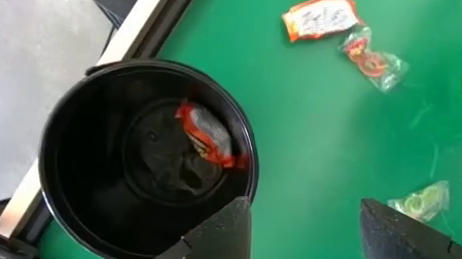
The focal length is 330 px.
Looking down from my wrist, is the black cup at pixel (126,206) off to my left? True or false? True.
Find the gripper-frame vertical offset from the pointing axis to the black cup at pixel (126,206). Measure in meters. 0.096 meters down.
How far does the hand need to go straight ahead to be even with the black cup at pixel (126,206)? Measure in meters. 0.178 meters.
